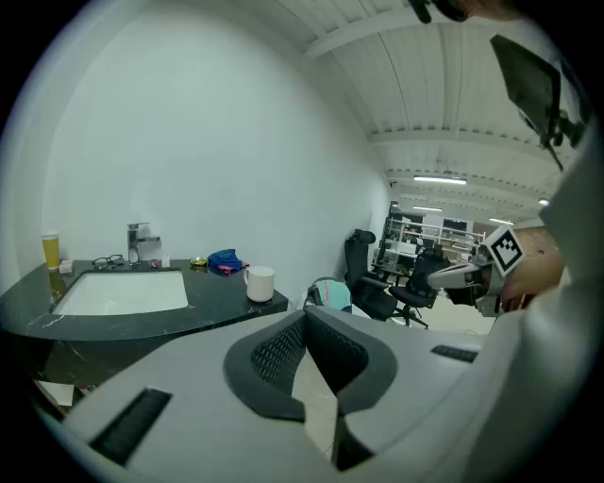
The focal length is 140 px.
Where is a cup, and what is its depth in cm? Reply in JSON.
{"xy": [260, 284], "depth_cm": 37.9}
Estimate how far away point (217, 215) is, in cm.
65.9
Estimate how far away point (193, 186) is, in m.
0.542
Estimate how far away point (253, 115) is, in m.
0.655
